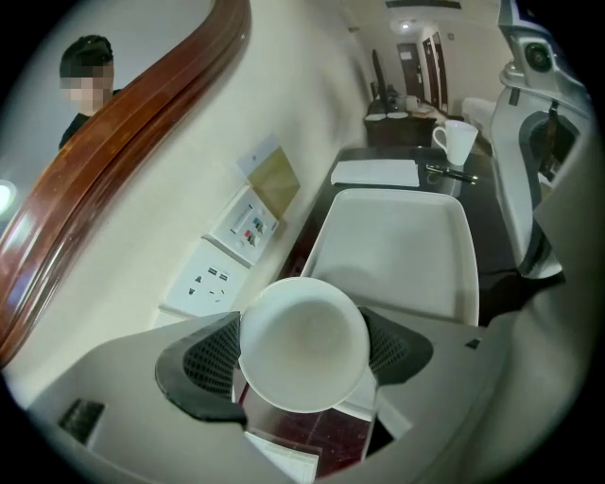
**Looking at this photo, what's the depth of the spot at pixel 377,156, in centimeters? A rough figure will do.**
35 centimeters

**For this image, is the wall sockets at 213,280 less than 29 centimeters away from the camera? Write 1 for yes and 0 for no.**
1

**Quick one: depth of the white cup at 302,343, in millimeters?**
106 millimeters

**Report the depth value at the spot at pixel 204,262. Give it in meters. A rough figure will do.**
0.15 meters

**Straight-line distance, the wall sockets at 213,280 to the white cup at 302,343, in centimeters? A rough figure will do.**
13 centimeters

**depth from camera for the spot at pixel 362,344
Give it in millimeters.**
85 millimeters

